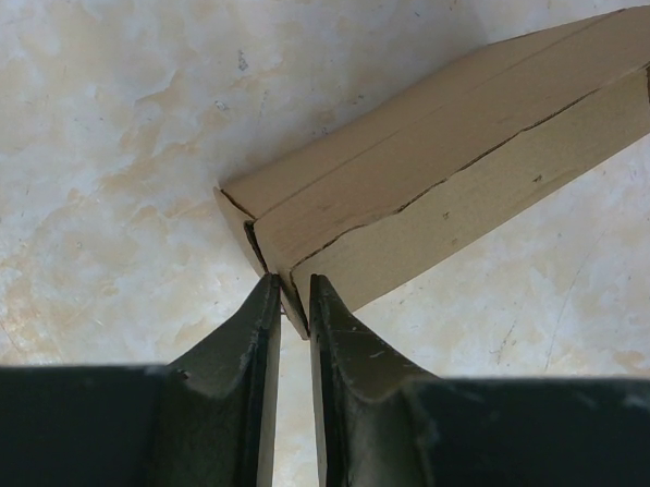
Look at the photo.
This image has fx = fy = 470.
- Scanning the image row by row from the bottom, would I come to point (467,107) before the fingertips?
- No.
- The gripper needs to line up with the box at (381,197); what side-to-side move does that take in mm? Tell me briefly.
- Approximately 28 millimeters to the right.
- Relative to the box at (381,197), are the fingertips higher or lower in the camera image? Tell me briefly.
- In the camera image, the fingertips appear lower than the box at (381,197).
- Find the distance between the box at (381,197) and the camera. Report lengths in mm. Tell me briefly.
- Somewhere near 154 millimeters.
